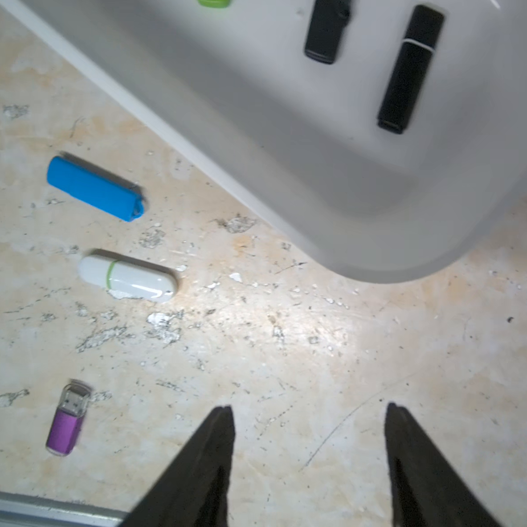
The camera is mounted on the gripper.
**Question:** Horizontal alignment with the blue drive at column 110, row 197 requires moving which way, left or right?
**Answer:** left

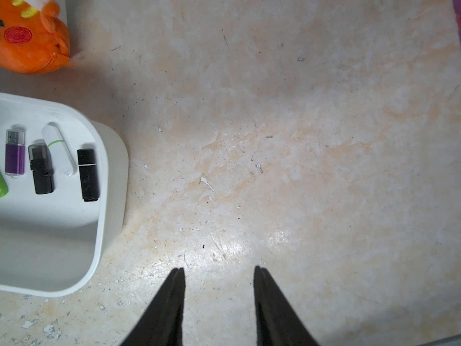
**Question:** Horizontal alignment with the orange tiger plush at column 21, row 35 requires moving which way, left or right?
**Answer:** left

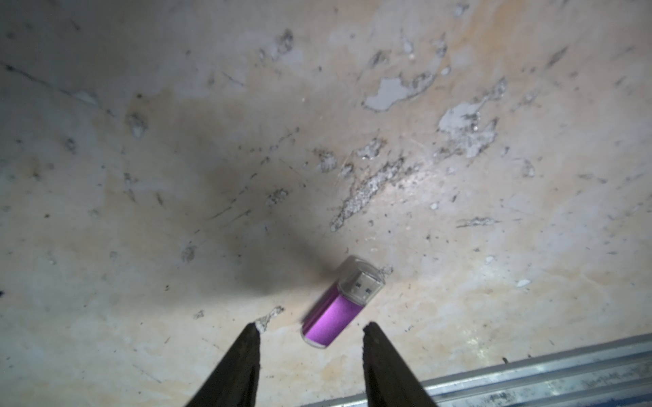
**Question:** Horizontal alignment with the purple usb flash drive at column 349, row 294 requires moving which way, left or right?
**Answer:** right

